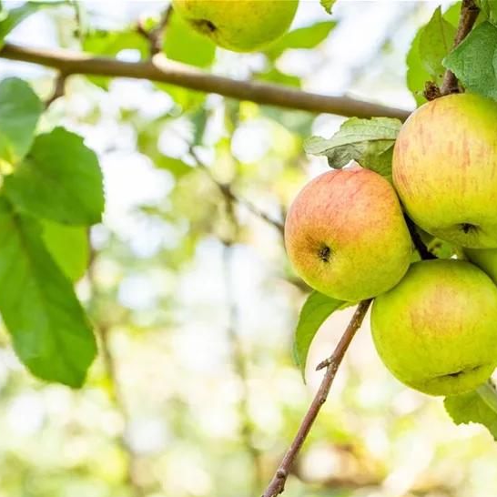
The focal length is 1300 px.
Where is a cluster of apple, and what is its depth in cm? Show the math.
Position in the image: (454, 206)
Opposite edges: (391, 372), (490, 102)
Span in pixels = sqrt((490 - 391)^2 + (372 - 102)^2) = 288 px
True span: about 11.8 cm
Distance from the camera = focal length * true span / span in pixels = 1300 * 11.8 / 288 = 53.3 cm
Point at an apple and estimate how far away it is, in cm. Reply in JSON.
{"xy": [469, 170], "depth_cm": 51.2}
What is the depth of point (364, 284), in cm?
53.2
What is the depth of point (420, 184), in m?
0.518
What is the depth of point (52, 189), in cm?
76.5
